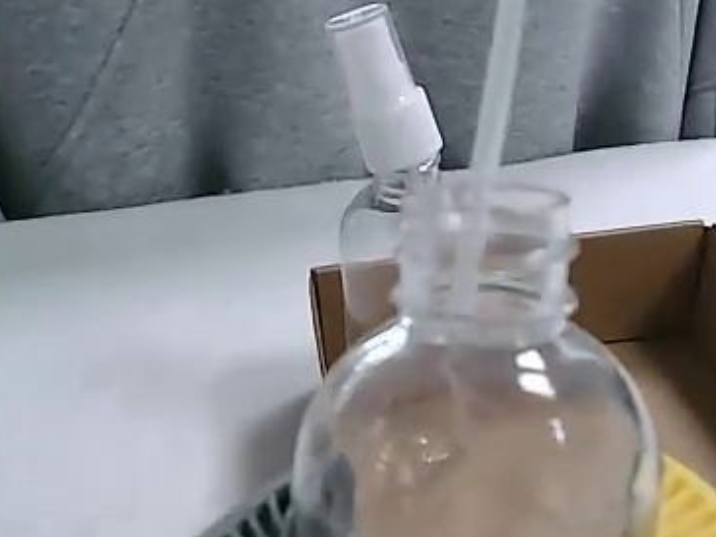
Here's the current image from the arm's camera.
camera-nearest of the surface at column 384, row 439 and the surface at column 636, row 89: the surface at column 384, row 439
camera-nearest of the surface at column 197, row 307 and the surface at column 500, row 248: the surface at column 500, row 248
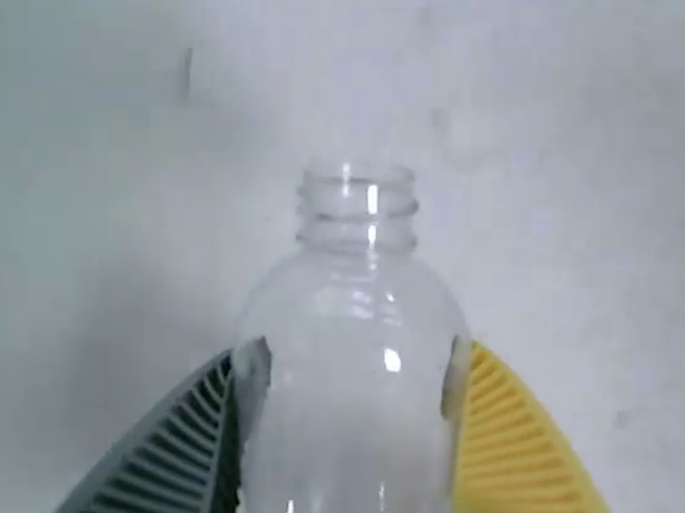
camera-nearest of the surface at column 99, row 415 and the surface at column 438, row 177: the surface at column 438, row 177
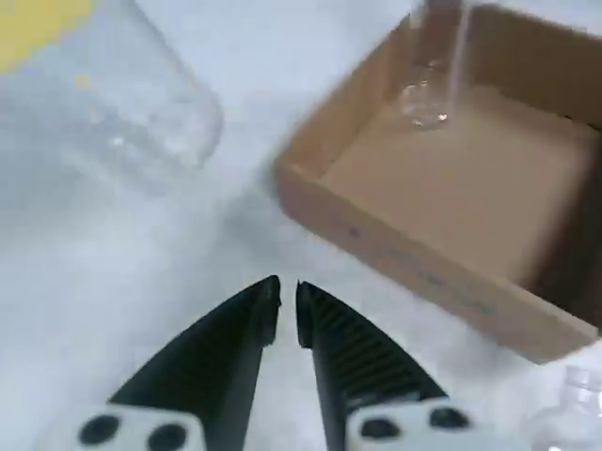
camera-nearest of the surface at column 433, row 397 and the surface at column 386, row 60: the surface at column 433, row 397
